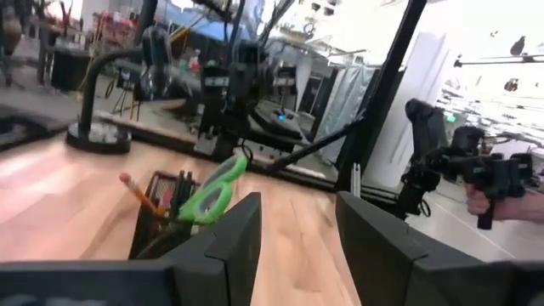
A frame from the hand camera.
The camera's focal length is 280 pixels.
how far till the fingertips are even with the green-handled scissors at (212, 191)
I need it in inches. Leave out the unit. 4.9
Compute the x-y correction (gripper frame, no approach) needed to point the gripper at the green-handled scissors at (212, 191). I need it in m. left by 0.066; down by 0.060
